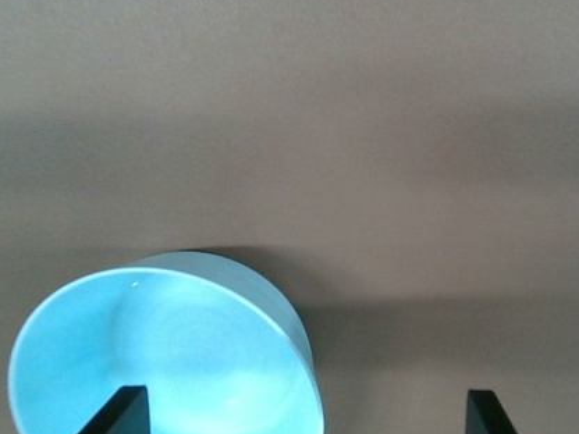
- the blue bowl @ (171, 404) from gripper fingertips: 4.4 inches
